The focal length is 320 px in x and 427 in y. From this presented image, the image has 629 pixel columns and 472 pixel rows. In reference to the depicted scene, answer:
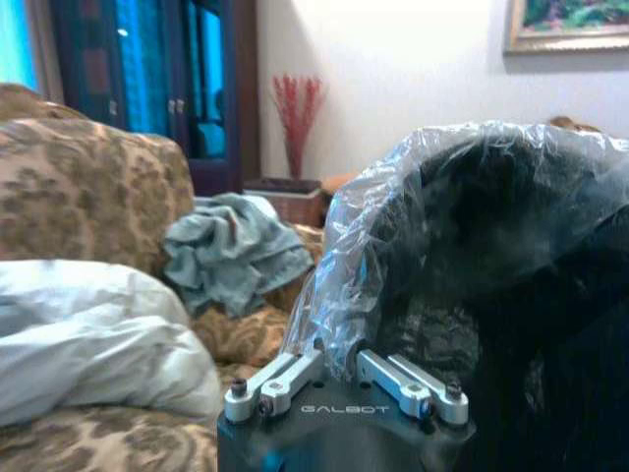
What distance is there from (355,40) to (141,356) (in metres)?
2.303

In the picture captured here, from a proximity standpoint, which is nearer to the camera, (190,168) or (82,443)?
(82,443)

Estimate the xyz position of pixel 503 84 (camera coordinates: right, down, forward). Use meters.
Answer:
(1.311, -0.822, 2.229)

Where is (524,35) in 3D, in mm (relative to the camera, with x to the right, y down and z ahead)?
(1397, -1033, 2135)

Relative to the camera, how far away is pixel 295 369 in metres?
0.137

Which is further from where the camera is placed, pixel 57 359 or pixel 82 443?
pixel 57 359

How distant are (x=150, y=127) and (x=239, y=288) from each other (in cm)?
191.6

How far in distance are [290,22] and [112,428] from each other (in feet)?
8.136

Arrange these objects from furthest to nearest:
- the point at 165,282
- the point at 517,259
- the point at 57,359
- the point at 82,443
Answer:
the point at 165,282 > the point at 57,359 > the point at 82,443 > the point at 517,259

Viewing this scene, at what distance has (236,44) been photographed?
87.09 inches

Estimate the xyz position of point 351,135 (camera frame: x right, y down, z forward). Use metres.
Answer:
(0.264, -0.616, 2.508)

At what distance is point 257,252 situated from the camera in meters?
1.079

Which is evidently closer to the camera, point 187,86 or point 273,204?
point 273,204

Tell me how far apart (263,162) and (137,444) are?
7.861ft

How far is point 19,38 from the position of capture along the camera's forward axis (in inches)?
93.10

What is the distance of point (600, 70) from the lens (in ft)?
6.877

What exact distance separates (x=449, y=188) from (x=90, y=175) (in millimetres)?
1024

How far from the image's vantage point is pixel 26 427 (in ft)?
1.414

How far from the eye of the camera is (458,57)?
2.256m

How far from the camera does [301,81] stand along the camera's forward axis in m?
2.477

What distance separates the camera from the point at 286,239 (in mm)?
1151

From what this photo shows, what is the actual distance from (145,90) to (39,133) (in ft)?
5.957

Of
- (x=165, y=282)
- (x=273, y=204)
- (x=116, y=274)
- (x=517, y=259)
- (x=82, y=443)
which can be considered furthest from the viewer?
(x=273, y=204)
